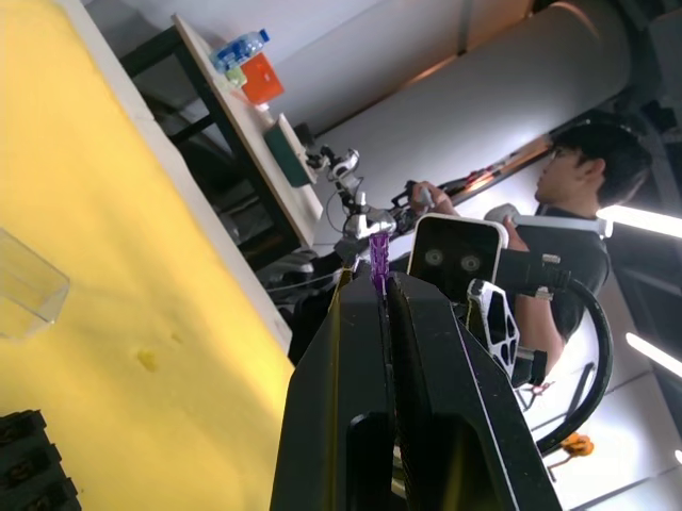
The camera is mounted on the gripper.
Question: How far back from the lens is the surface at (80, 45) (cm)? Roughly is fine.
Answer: 45 centimeters

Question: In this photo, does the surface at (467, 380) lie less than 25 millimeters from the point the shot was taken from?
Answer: nope

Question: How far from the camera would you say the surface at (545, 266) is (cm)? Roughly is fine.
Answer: 21 centimeters

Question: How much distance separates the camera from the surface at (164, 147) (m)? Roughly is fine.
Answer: 0.56 meters

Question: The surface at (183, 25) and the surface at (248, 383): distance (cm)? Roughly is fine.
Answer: 110 centimeters

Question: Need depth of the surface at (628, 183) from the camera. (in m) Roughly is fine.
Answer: 0.95 meters

